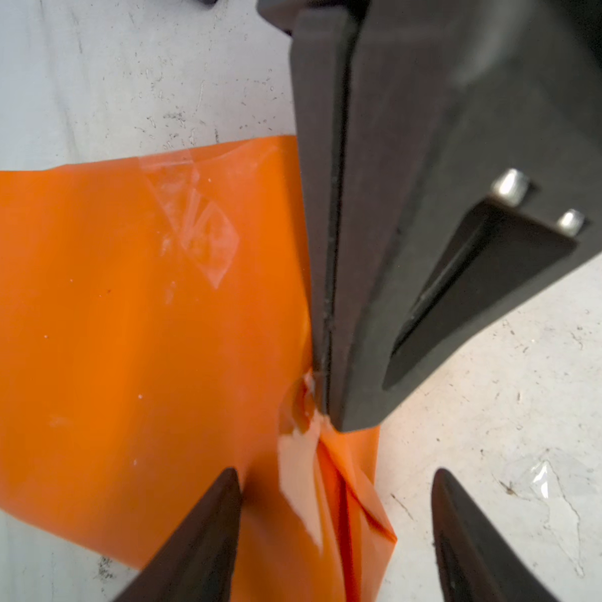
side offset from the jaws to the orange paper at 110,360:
8.0 centimeters to the left.
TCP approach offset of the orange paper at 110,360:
3.9 centimeters.
